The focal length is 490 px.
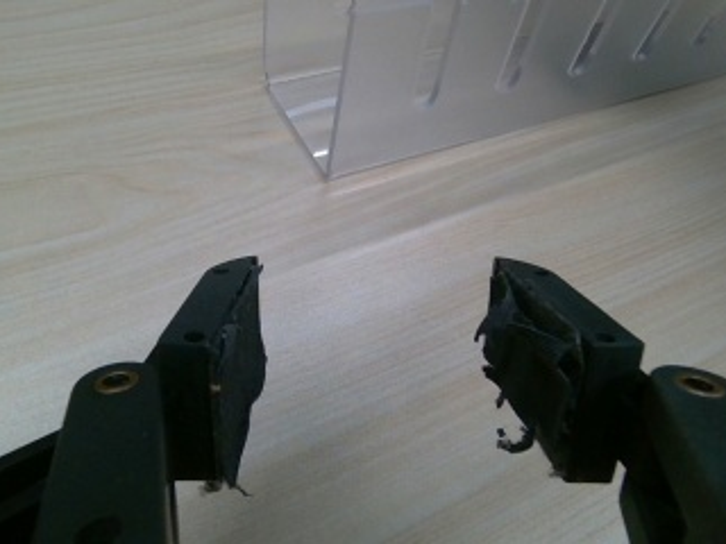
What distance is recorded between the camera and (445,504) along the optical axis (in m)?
0.135

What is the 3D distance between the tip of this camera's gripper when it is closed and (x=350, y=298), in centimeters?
5.4

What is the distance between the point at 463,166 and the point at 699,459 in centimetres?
17.1

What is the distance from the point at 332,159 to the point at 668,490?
5.80 inches

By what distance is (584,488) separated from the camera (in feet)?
0.475

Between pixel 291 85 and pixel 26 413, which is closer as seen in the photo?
pixel 26 413

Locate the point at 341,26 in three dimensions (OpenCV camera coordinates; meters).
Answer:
(-0.010, -0.106, 0.211)

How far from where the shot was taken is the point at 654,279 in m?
0.195

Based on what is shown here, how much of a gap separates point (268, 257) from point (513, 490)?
0.105 m

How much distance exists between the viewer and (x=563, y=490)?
0.143m

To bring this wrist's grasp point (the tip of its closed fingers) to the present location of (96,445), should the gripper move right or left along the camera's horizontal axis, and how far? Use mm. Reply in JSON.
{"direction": "left", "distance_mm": 33}

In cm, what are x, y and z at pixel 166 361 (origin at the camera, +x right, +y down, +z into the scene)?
(-2.9, 1.3, 7.0)

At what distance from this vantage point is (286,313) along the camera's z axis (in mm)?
160

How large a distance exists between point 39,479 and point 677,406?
83mm

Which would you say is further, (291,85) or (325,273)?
(291,85)

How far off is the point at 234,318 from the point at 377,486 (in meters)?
0.079

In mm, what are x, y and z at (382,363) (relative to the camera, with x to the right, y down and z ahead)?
(6, 29, 156)

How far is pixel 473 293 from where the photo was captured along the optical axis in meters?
0.177

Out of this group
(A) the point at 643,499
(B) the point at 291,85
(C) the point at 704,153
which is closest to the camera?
(A) the point at 643,499

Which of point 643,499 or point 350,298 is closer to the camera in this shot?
point 643,499

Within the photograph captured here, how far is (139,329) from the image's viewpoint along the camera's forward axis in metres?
0.148

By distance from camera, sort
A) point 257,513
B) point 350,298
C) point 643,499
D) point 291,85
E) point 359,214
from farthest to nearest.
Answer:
point 291,85 → point 359,214 → point 350,298 → point 257,513 → point 643,499

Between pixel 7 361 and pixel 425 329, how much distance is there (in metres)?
0.127

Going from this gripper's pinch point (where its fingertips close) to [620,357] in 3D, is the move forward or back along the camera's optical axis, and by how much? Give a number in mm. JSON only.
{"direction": "back", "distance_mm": 40}

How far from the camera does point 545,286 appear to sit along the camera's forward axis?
92 millimetres

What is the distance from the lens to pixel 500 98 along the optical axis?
20.2cm

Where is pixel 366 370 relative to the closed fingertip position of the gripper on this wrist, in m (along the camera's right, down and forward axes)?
(-0.002, 0.023, 0.040)
